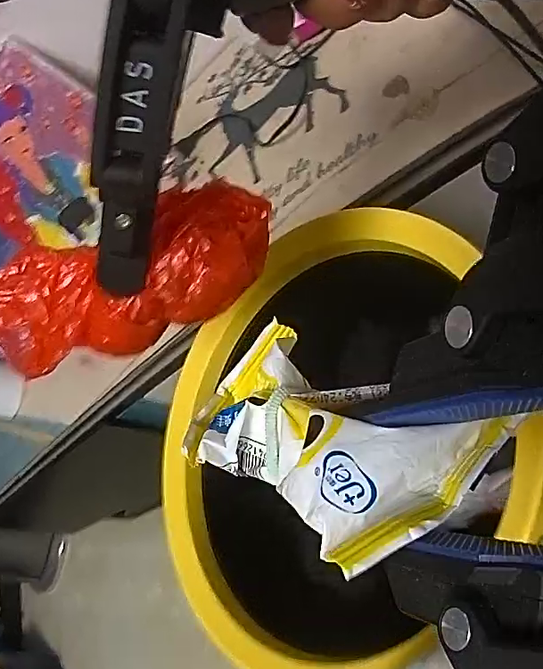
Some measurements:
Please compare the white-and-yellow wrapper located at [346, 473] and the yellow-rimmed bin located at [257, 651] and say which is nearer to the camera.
The white-and-yellow wrapper is the nearer one.
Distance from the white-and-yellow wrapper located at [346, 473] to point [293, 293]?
Best guess: 27.0cm.
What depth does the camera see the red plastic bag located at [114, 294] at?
Around 20.3cm.
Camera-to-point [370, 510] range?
Looks like 9.8cm.
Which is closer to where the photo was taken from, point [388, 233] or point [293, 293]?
That would be point [388, 233].
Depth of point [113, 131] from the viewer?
Around 13.3cm.
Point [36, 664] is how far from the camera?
The camera is 136.6cm from point [36, 664].
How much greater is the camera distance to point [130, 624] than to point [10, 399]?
Roughly 30.9cm.
